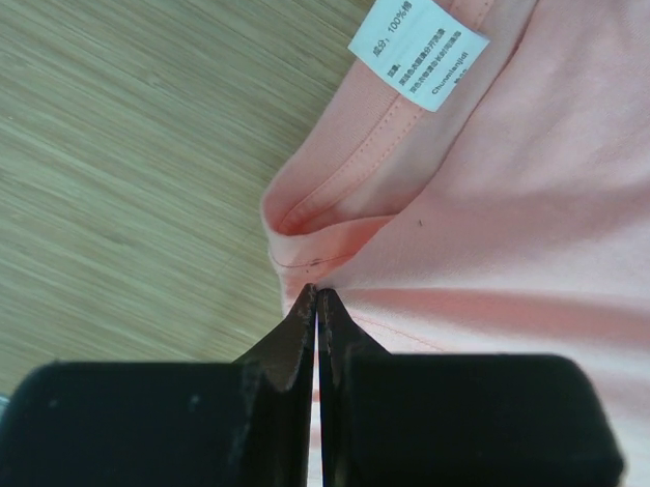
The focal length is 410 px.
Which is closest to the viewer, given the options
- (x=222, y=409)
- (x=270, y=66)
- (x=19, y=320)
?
(x=222, y=409)

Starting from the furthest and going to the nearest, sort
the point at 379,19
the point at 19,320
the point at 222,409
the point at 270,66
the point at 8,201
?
the point at 19,320 > the point at 8,201 > the point at 270,66 > the point at 379,19 > the point at 222,409

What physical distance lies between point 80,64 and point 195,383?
0.512ft

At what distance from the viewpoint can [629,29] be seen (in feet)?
0.36

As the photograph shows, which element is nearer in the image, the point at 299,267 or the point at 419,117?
the point at 419,117

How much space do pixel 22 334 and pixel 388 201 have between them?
26.7cm

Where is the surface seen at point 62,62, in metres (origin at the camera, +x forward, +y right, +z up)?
(0.146, -0.094, 0.065)

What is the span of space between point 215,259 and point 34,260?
0.350 ft

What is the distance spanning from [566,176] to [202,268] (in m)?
0.16

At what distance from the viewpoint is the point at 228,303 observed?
0.22 m

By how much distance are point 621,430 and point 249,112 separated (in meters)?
0.26

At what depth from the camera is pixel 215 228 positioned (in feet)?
0.61

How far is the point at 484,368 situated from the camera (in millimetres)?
34

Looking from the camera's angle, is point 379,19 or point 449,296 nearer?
point 379,19

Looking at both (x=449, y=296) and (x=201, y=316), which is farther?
(x=201, y=316)

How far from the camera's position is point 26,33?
141mm

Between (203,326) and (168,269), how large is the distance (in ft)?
0.15

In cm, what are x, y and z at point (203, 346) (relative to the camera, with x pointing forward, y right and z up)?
(24.7, -7.4, -6.3)

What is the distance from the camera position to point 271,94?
5.57 inches

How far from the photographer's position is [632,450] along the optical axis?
0.24 metres

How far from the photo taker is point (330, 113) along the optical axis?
0.14 m

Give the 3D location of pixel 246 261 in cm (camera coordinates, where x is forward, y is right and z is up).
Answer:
(19.5, -3.8, -0.9)

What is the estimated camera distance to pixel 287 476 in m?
0.06
